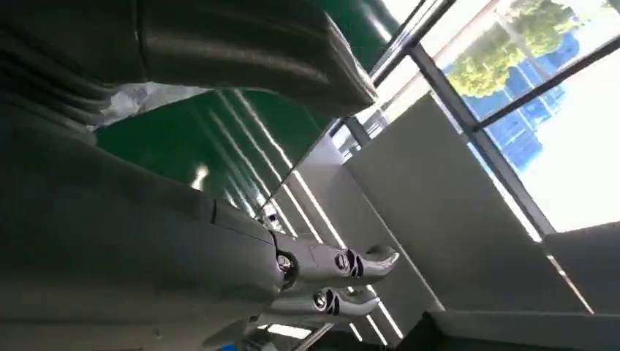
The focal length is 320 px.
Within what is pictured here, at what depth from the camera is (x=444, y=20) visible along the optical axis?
2578 millimetres

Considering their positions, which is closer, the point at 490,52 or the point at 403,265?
the point at 490,52

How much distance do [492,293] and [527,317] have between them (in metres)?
0.334

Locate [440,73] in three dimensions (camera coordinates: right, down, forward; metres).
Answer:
(1.147, -0.926, 2.795)

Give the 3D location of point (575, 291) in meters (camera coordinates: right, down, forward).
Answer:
(2.114, 0.909, 2.504)

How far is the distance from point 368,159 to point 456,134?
1.063m

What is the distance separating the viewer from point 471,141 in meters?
2.693

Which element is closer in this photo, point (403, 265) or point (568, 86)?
point (568, 86)

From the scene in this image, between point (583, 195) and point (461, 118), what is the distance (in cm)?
104.8

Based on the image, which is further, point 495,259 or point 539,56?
point 495,259

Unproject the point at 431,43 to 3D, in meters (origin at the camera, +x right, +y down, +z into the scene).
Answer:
(1.046, -1.174, 2.749)

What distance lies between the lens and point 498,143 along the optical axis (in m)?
2.670

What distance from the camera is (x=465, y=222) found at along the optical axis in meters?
2.973

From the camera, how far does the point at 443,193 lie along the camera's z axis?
9.838 feet

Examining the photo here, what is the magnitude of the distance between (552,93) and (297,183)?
7.845ft

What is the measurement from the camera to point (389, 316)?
3584mm

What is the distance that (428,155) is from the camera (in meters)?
2.930

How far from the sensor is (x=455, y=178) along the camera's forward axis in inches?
111.61

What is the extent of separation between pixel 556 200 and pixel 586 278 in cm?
62.2

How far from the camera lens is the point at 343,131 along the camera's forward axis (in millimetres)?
3810

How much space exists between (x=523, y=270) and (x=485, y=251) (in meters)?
0.325
